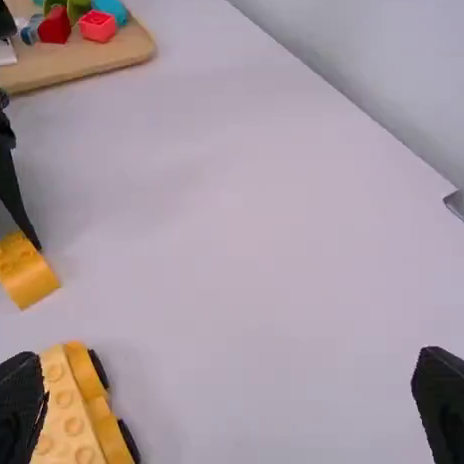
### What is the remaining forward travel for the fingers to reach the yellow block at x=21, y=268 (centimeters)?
16.5

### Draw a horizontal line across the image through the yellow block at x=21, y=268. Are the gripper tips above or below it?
below

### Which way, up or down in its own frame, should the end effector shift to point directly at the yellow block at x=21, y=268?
down

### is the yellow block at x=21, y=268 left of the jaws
yes

